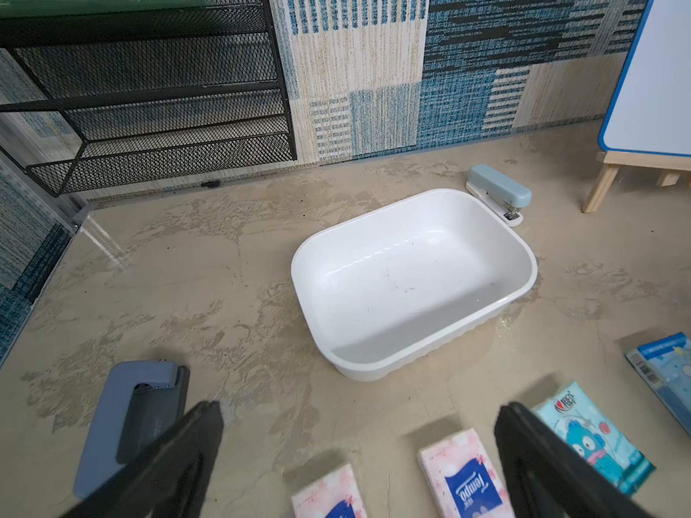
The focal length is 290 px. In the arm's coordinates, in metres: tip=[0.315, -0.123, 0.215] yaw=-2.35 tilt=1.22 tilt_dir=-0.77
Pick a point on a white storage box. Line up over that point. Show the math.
White storage box: at (413, 283)
Spot straight below the gripper: (369, 492)
Gap right in the picture ≈ 0.059 m
Gap up in the picture ≈ 0.189 m
Picture right, in the arm's axes = (cos(yaw), sin(yaw)) = (cos(-2.35), sin(-2.35)) = (-0.703, -0.711)
Picture up, in the arm's axes = (-sin(yaw), cos(yaw)) = (0.711, -0.703)
Move = gap right × picture right + gap up × picture up = 0.059 × (-0.703, -0.711) + 0.189 × (0.711, -0.703) = (0.093, -0.175) m
Target = tip + move = (0.315, -0.123) + (0.093, -0.175) = (0.408, -0.298) m
Distance to move = √(0.093² + (-0.175)²) = 0.198 m
Lined up before moving (within 0.02 m)? 0.198 ≥ 0.02, so no
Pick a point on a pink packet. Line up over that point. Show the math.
Pink packet: at (458, 475)
Spot straight below the gripper: (369, 492)
Gap right in the picture ≈ 0.069 m
Gap up in the picture ≈ 0.006 m
Picture right, in the arm's axes = (cos(yaw), sin(yaw)) = (cos(-2.35), sin(-2.35)) = (-0.703, -0.711)
Picture up, in the arm's axes = (-sin(yaw), cos(yaw)) = (0.711, -0.703)
Move = gap right × picture right + gap up × picture up = 0.069 × (-0.703, -0.711) + 0.006 × (0.711, -0.703) = (-0.044, -0.053) m
Target = tip + move = (0.315, -0.123) + (-0.044, -0.053) = (0.271, -0.176) m
Distance to move = √((-0.044)² + (-0.053)²) = 0.069 m
Lined up before moving (within 0.02 m)? 0.069 ≥ 0.02, so no
